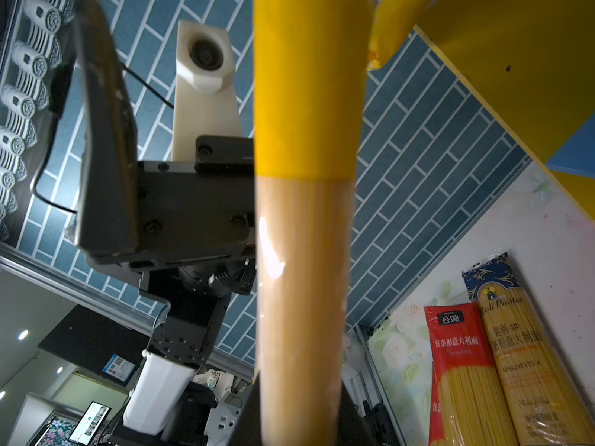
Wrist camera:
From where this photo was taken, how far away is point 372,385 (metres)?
0.563
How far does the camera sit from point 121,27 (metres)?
0.450
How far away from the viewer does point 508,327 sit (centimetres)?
37.9
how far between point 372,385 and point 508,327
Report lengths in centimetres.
30.9
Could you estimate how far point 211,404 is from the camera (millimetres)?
363
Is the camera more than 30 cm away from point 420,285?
yep
